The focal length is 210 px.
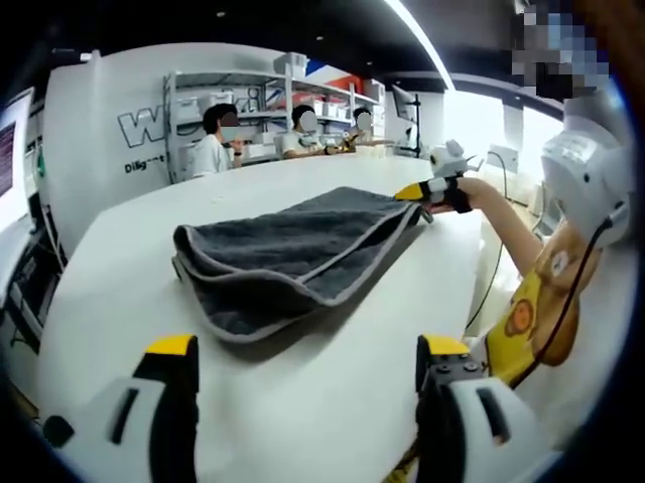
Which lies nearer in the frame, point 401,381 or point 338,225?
point 401,381

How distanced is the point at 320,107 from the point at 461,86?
13.402 ft

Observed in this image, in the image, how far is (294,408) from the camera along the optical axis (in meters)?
0.106

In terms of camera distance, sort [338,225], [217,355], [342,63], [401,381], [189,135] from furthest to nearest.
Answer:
1. [342,63]
2. [189,135]
3. [338,225]
4. [217,355]
5. [401,381]

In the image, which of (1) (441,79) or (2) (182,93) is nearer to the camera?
(2) (182,93)

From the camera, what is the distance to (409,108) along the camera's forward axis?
1.785 metres

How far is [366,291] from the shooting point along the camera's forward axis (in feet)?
0.692

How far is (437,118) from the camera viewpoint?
170.43 inches

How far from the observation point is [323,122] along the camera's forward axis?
358.2cm

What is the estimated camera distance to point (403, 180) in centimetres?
70.4

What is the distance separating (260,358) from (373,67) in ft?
19.075

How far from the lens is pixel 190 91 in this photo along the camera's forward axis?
70.25 inches

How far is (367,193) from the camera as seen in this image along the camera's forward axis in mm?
397

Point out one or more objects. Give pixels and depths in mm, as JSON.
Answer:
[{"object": "white table", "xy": [302, 401], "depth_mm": 111}]

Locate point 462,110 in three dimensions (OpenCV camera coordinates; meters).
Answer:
(3.799, -3.410, 3.768)

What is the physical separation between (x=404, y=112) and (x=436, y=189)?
1995 millimetres

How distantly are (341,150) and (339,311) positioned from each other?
5.584 feet

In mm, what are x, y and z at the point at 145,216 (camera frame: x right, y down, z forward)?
(-491, -68, 460)
